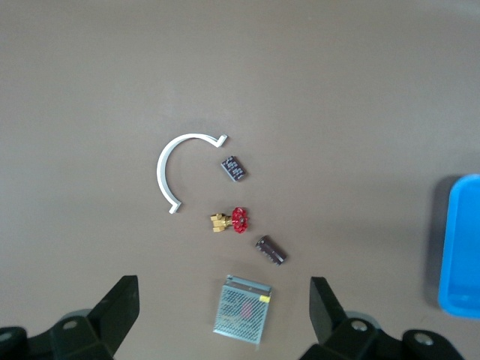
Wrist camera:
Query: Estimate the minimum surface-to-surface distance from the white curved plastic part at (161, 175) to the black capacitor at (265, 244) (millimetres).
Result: Approximately 176 mm.
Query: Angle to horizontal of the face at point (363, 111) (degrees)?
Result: Approximately 0 deg.
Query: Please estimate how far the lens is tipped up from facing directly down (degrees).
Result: Approximately 11 deg.
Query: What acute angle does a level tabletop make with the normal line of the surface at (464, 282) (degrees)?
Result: Approximately 89 deg.
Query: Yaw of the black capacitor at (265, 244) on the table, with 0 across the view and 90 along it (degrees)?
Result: Approximately 39 deg.
